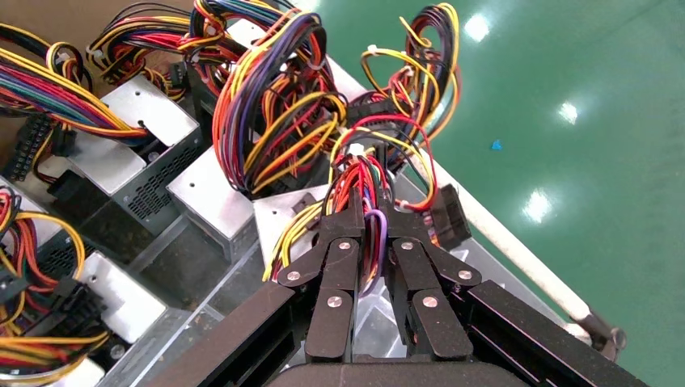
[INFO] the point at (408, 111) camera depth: 32 centimetres
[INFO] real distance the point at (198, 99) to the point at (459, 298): 33 centimetres
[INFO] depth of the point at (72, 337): 22 centimetres
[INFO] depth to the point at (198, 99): 35 centimetres
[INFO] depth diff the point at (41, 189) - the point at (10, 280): 9 centimetres
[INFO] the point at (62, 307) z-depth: 22 centimetres
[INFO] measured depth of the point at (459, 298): 10 centimetres
